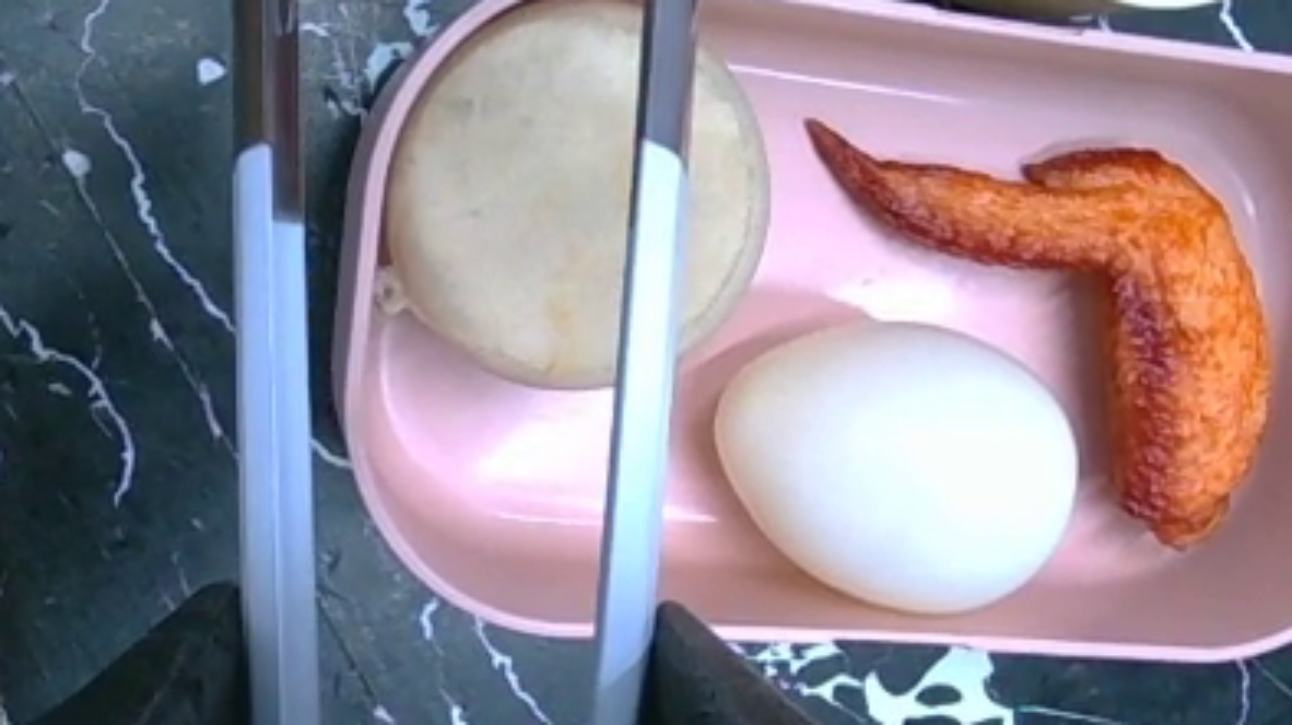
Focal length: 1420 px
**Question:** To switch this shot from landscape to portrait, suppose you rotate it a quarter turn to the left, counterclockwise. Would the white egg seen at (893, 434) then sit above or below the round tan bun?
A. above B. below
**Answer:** A. above

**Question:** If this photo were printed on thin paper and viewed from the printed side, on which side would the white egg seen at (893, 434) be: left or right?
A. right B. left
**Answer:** A. right

